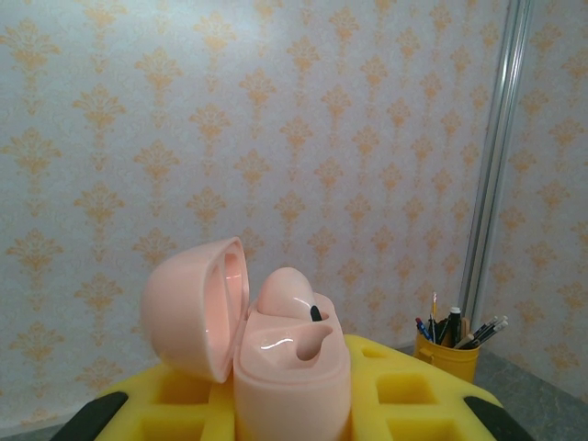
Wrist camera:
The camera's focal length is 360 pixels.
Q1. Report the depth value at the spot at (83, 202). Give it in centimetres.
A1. 46.9 cm.

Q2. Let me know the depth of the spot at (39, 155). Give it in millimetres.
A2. 439 mm.

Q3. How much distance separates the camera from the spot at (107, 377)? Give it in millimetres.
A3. 519 mm.

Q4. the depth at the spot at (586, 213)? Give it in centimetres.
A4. 65.5 cm.

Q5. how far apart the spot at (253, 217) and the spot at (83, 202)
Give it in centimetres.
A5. 24.1 cm.

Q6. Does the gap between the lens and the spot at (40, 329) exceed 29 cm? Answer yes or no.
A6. Yes.

